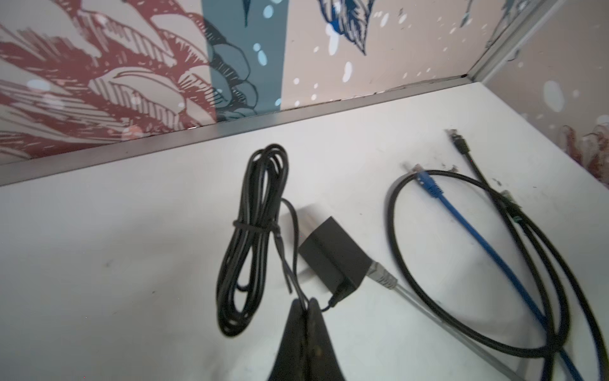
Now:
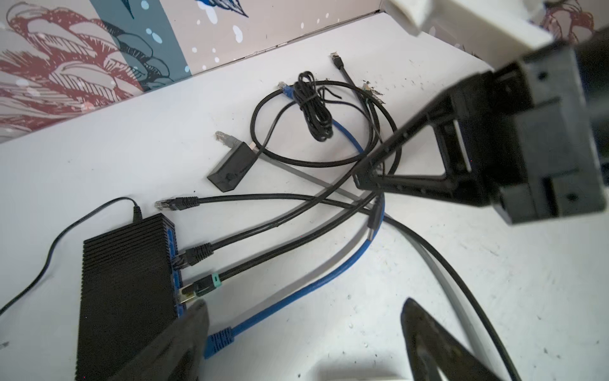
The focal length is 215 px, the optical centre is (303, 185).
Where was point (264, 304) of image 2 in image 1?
out of view
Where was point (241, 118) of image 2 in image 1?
[371, 215]
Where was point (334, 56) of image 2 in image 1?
[455, 135]
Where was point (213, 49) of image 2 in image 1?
[316, 84]
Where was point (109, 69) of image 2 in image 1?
[184, 86]
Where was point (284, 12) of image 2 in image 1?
[398, 58]
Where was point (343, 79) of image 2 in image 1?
[471, 173]
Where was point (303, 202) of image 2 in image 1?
out of view
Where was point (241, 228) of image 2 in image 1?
out of view
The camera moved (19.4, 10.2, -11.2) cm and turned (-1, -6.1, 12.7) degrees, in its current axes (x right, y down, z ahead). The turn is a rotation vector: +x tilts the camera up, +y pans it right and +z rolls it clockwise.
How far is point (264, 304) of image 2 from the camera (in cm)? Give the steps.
Same point in image 1: out of view, so can't triangulate
Depth ≈ 19.8 cm
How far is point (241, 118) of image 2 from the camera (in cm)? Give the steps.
Same point in image 1: (371, 215)
Lens distortion: small
Corrected for the turn = (371, 215) rotated by (1, 6.1, -12.7) degrees = (402, 193)
Parallax in x = 402 - 241 = 161 px
Pixels from centre = 402 - 303 = 99 px
Depth = (focal length · move right - pixels from centre · move ahead) / parallax = (215 · 19.4 - 99 · (-11.2)) / 161 = (4171 - (-1108.8)) / 161 = 5279.8 / 161 = 32.8 cm
